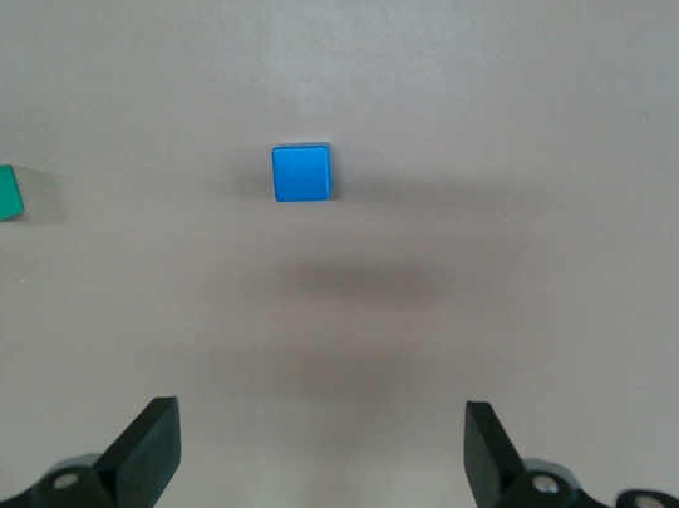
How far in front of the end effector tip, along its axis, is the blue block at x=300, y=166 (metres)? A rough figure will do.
0.29 m
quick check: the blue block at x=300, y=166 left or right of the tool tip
left
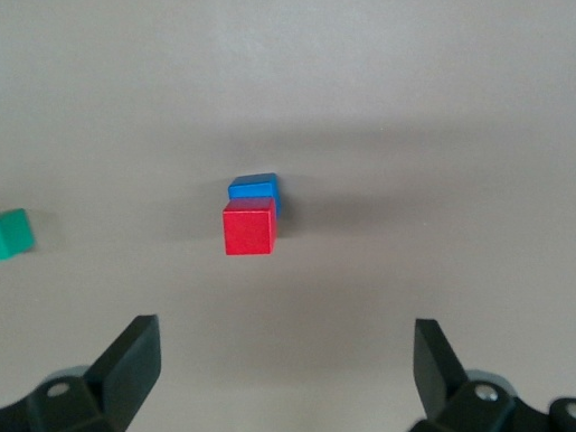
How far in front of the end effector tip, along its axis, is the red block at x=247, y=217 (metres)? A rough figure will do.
0.28 m
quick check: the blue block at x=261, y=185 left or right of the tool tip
left
